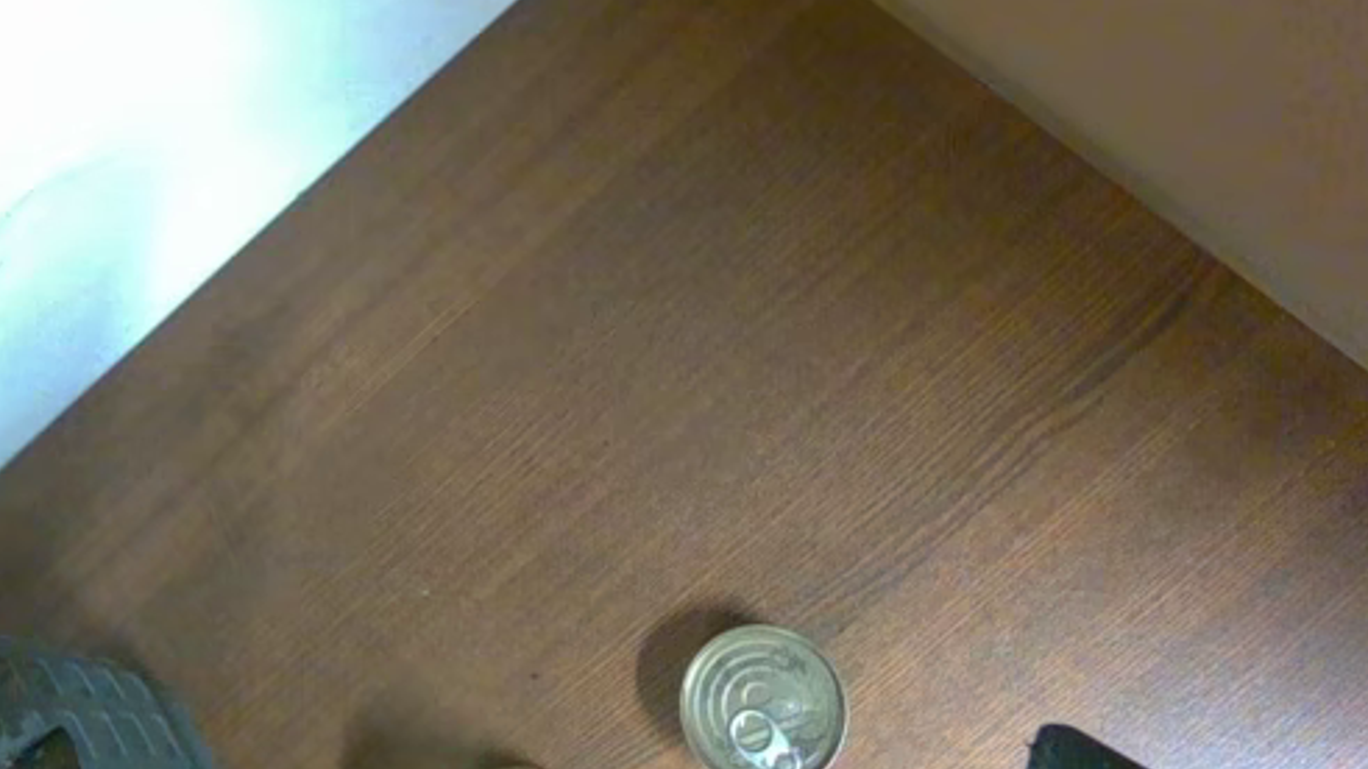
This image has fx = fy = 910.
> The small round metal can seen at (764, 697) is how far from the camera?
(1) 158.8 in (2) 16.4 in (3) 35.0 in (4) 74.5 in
2
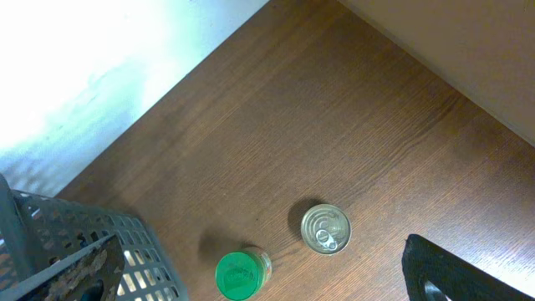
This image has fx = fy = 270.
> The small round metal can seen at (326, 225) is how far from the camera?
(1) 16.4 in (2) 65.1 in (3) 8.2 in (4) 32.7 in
1
